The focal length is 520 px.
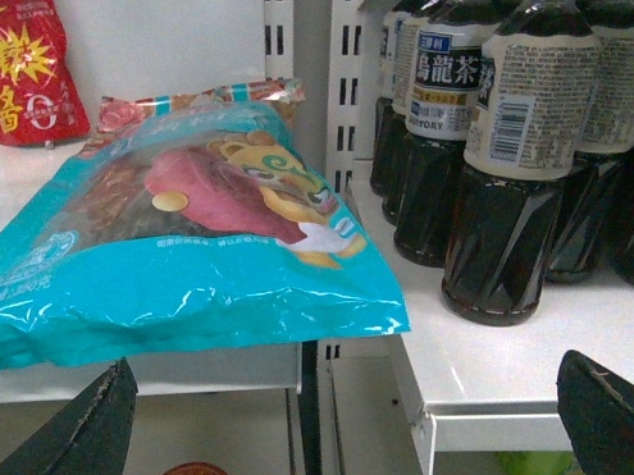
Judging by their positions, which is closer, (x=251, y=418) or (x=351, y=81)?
(x=351, y=81)

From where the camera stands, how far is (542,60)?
10.50 inches

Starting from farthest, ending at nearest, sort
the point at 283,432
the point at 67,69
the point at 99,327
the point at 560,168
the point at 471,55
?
the point at 283,432, the point at 67,69, the point at 471,55, the point at 560,168, the point at 99,327

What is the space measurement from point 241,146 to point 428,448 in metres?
0.218

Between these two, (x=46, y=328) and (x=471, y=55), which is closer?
(x=46, y=328)

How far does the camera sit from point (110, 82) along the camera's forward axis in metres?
0.512

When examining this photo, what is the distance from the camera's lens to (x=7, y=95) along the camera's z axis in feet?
1.576

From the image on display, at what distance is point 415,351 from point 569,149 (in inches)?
5.64

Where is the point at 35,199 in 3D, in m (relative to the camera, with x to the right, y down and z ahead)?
(-0.192, -0.026, 0.345)

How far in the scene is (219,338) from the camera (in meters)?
0.216

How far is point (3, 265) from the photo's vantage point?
0.260m

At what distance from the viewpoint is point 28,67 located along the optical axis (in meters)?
0.478

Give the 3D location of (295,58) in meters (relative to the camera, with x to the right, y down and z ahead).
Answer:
(-0.022, -0.183, 0.536)

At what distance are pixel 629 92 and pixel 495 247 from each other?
0.127 metres

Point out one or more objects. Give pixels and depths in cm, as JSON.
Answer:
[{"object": "red pouch", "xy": [10, 54], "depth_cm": 47.3}, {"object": "teal snack bag", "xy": [172, 259], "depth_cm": 23.1}]

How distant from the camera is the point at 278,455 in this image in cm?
55.4

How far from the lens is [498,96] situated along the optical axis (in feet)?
0.929

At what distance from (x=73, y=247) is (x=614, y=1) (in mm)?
342
